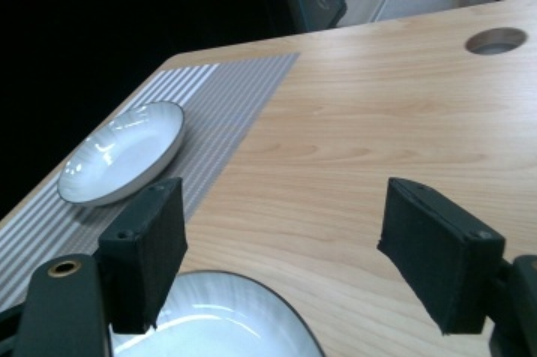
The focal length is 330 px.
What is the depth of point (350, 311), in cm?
20.2
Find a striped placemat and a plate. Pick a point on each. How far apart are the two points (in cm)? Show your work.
Striped placemat: pixel (221, 92), depth ~ 47.0 cm
Plate: pixel (128, 150), depth ~ 45.7 cm
Gap across the image ~ 15.5 cm
Depth gap = 47.0 - 45.7 = 1.3 cm
Distance = sqrt(gap across the image**2 + depth gap**2) = sqrt(15.5**2 + 1.3**2) = 15.6 cm
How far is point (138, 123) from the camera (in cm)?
46.7
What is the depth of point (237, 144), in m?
0.37
